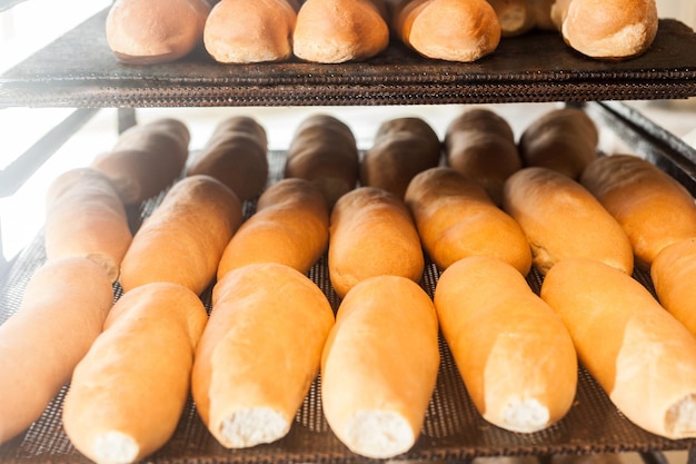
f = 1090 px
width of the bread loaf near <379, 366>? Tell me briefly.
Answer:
Maybe 3.6 in.
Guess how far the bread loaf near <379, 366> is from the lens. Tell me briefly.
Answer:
Its depth is about 34.1 in.
